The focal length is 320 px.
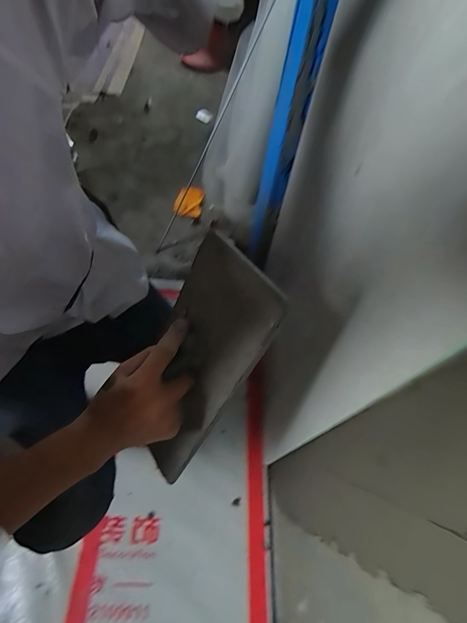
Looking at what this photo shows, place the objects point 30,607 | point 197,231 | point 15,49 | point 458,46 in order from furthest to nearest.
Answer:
point 197,231 > point 30,607 > point 458,46 > point 15,49

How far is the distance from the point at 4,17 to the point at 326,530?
0.65 meters

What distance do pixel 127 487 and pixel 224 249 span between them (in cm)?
73.4

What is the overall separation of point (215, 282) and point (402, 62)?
1.130 ft

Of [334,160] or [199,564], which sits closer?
[334,160]

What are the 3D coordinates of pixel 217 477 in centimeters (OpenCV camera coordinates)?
(-4.2, 43.3, 82.5)

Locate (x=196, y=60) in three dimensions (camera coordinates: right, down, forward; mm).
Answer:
(-230, -1575, 1978)

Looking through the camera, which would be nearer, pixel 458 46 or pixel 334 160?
pixel 458 46

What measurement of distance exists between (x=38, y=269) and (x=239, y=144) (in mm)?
1049

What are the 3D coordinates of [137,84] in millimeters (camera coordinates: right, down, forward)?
(-553, -1302, 1814)

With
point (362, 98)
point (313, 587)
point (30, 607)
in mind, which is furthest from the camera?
point (30, 607)

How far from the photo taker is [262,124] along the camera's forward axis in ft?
3.43

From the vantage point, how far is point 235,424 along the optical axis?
897mm

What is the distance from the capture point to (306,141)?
2.071ft

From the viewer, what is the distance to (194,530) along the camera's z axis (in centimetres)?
74.6

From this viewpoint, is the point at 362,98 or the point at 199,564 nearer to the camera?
the point at 362,98

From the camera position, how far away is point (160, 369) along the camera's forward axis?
1.135 ft

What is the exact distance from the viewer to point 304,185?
711mm

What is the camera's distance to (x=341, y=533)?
1.380 feet

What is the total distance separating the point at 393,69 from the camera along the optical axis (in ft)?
1.28

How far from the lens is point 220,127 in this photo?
1.19 meters

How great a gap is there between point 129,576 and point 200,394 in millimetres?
614

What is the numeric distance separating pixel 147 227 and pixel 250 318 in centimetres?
109.5
